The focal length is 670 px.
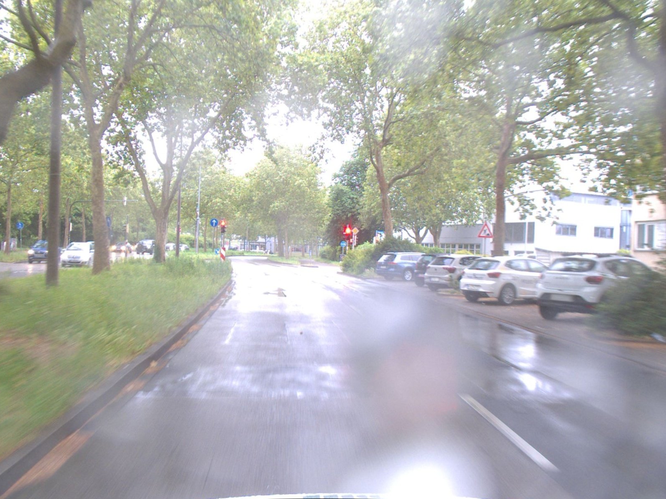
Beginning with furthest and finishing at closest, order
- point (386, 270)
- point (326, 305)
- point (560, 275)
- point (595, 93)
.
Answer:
point (386, 270) → point (595, 93) → point (326, 305) → point (560, 275)

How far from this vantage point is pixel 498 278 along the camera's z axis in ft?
67.6

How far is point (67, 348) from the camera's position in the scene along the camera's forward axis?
692cm

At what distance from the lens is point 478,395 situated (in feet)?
22.5

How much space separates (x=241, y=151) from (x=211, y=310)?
2843cm

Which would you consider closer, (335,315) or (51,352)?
(51,352)

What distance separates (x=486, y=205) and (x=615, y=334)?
64.0 metres

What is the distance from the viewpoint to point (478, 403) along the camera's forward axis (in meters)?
6.50

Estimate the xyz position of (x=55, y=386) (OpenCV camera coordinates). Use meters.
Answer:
(-2.28, 1.07, 5.47)

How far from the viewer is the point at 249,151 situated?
42799 millimetres

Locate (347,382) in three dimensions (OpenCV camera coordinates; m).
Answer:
(0.16, 1.37, 7.24)

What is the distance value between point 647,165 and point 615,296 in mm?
7628

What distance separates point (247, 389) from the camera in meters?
6.85

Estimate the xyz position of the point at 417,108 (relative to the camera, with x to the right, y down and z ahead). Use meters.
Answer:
(2.99, -4.75, 23.74)

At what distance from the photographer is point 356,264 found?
43882 mm

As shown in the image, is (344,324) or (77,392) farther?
(344,324)

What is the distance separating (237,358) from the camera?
346 inches

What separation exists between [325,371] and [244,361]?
4.24 feet

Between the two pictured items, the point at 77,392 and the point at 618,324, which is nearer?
the point at 77,392

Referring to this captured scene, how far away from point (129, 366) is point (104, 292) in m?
7.12

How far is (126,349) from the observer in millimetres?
8040

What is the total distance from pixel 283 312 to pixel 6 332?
7.66 meters

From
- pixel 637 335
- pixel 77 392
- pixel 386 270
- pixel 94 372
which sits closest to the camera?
pixel 77 392
